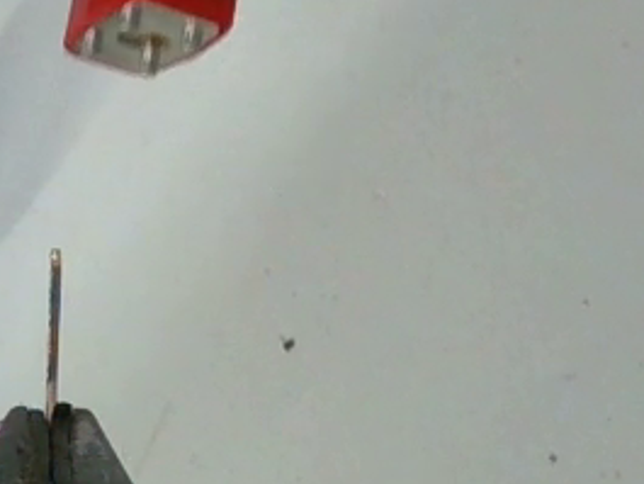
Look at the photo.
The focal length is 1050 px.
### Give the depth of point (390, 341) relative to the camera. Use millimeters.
roughly 320 mm

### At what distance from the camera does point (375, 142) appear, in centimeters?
roughly 34.4 cm

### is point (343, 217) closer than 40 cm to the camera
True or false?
true

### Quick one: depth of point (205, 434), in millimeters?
roughly 345 mm

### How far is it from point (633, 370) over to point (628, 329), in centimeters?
roughly 1.1 cm

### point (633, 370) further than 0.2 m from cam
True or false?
true

